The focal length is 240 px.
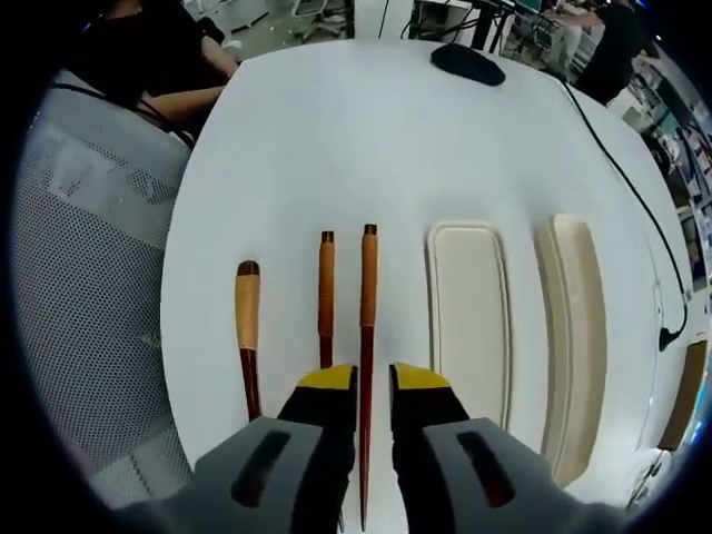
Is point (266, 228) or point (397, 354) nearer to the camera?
point (397, 354)

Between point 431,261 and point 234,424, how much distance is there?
174 mm

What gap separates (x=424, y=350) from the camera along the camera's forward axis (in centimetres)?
12.8

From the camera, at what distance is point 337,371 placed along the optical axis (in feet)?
0.32

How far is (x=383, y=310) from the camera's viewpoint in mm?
135

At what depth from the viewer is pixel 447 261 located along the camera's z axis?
14.3 centimetres

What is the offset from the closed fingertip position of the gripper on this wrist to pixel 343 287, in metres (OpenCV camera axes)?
(-0.026, -0.039, 0.011)

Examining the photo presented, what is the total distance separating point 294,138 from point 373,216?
0.337 feet

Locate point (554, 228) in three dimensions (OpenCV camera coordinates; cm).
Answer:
(13.7, -2.3, 13.1)

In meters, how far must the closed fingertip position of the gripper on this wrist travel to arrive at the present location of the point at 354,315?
0.03

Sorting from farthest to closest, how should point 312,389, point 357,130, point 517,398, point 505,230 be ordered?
1. point 357,130
2. point 505,230
3. point 517,398
4. point 312,389

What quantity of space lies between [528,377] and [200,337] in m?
0.23

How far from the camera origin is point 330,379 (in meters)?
0.09

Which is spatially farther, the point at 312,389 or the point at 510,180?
the point at 510,180

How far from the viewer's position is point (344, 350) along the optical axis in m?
0.13

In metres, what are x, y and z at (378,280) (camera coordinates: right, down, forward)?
(0.007, 0.013, 0.140)

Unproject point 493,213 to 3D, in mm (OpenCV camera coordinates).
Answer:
(93, -35, 154)

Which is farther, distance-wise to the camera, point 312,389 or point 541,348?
point 541,348

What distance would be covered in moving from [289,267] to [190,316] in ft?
0.29

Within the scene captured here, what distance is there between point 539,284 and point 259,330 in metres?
0.19

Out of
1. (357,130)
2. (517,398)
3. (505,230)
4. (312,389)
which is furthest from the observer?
(357,130)

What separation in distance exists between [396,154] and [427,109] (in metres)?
0.07

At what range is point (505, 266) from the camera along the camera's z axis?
14.2 cm

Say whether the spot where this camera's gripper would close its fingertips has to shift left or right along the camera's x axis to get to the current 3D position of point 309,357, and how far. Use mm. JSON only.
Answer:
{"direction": "left", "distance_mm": 45}

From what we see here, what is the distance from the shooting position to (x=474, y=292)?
0.450 ft

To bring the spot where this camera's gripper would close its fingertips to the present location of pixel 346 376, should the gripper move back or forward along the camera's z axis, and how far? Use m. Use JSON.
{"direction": "back", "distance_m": 0.035}

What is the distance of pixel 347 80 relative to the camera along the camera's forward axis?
0.665 feet
